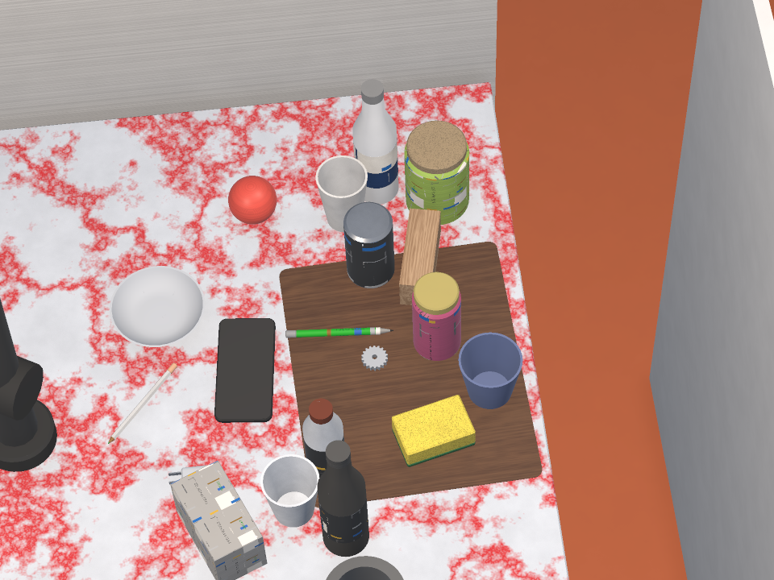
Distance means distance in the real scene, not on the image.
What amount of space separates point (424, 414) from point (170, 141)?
1.956 ft

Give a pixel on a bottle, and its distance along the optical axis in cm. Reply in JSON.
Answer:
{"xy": [376, 144], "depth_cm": 309.8}

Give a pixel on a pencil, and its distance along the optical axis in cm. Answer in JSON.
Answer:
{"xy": [143, 402], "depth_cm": 305.0}

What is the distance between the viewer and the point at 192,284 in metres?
3.130

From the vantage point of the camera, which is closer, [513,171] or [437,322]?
[437,322]

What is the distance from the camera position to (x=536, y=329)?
165.51 inches

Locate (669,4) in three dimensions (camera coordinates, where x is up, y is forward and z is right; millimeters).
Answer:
(574, 4600, 568)

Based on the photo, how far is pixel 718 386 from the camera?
342.0cm

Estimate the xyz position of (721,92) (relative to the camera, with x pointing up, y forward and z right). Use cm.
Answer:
(27.3, 315.6, 46.2)

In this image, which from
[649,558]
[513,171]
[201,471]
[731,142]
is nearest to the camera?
[201,471]

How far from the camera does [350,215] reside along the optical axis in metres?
3.062

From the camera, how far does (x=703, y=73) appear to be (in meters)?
3.285

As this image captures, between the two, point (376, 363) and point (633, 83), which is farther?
point (633, 83)

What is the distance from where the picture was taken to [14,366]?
285.4cm

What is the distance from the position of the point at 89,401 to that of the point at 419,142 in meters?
0.564

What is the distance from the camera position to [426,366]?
10.088 ft

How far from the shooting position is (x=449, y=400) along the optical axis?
3.005 metres

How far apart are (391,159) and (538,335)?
3.675 feet

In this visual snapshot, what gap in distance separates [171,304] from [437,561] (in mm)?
530
